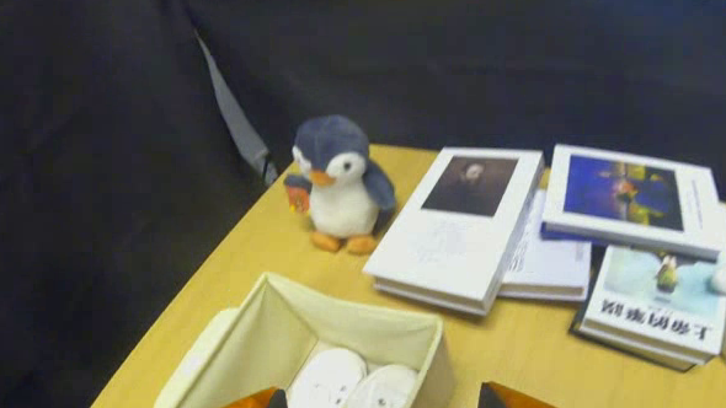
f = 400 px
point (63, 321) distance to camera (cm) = 74
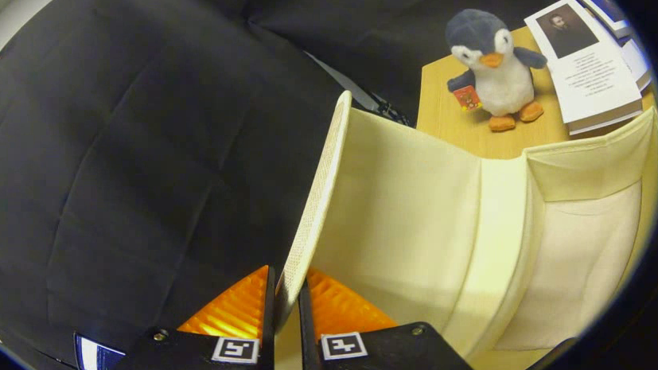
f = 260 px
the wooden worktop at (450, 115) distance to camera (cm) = 53
